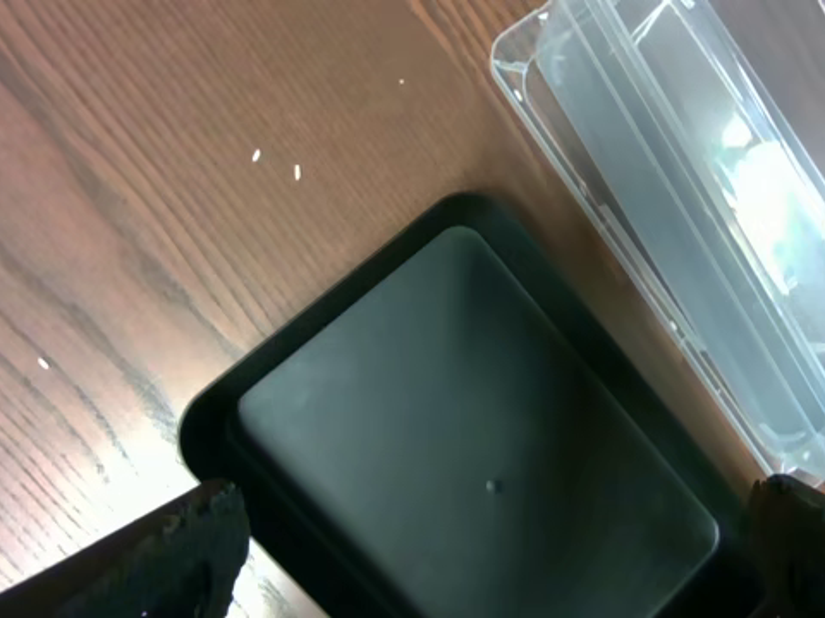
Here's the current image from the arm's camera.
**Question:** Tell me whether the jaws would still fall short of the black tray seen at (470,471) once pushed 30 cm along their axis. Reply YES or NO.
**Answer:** NO

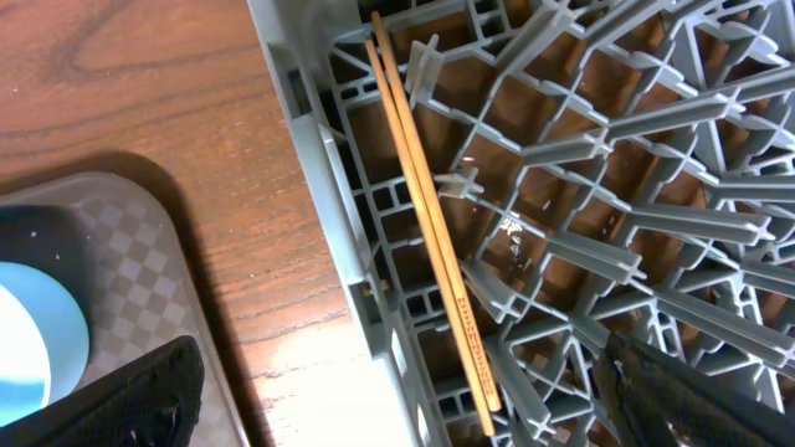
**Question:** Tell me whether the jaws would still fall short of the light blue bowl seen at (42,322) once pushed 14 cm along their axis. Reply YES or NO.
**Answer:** NO

